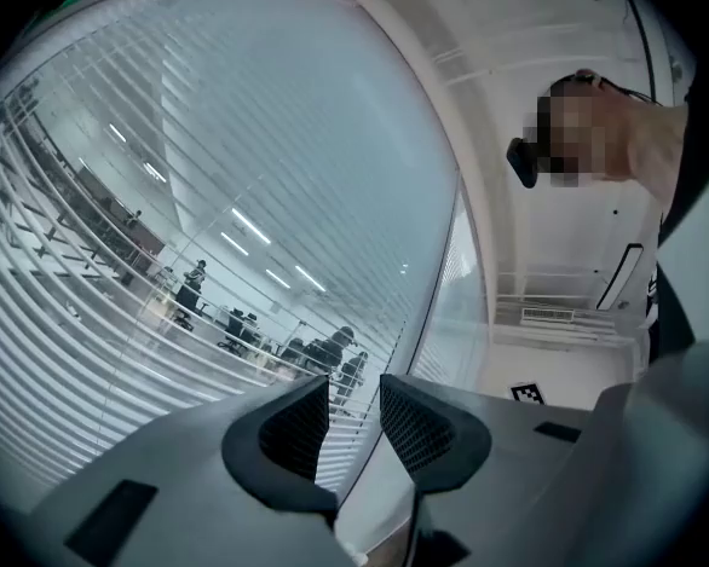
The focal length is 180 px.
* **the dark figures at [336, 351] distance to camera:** 30 centimetres
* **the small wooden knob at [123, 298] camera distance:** no small wooden knob visible
